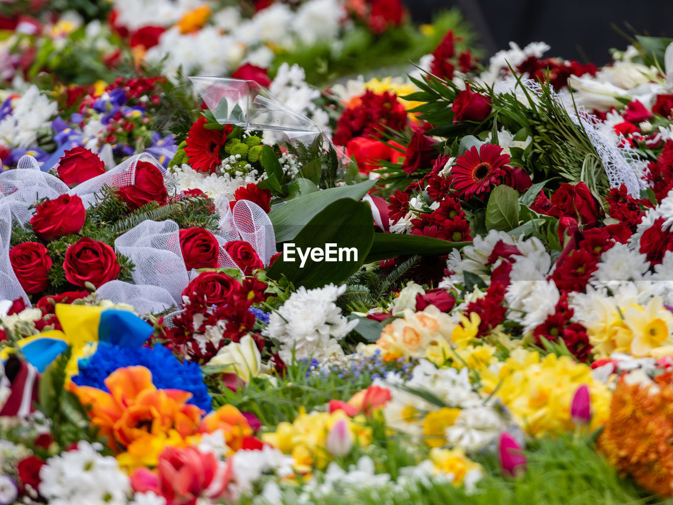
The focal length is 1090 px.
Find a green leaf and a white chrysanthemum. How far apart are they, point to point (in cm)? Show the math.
Green leaf: at (322, 232), depth ≈ 150.8 cm
White chrysanthemum: at (311, 324), depth ≈ 137.3 cm
Difference in the image plane ≈ 11.7 cm
Depth difference = 150.8 - 137.3 = 13.5 cm
Distance = sqrt(difference in the image plane^2 + depth difference^2) = sqrt(11.7^2 + 13.5^2) = 17.9 cm
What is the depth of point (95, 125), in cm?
211.0
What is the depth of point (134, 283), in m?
1.491
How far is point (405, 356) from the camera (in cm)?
134.9
